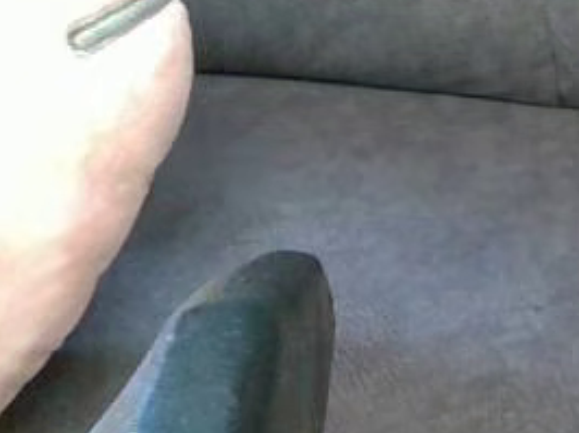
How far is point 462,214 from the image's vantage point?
44.3 centimetres

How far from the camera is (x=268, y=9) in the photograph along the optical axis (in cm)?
52.0

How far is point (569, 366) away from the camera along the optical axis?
0.366 m

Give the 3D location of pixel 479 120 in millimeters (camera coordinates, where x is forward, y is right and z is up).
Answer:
(495, 109, 54)

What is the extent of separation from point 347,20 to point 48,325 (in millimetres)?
251

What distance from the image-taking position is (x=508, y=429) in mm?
349

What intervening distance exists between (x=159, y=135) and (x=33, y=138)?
5.9 cm

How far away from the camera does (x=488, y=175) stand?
0.461 metres

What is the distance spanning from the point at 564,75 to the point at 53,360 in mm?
308

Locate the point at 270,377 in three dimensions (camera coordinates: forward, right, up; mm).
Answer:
(67, -1, -12)

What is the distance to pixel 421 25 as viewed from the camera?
494 millimetres

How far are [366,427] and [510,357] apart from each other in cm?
7.1

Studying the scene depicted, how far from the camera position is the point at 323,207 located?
0.464m

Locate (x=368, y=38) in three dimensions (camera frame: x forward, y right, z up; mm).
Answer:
(509, 47, 101)

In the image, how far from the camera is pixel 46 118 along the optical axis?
0.323m

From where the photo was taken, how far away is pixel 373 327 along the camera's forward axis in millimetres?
400
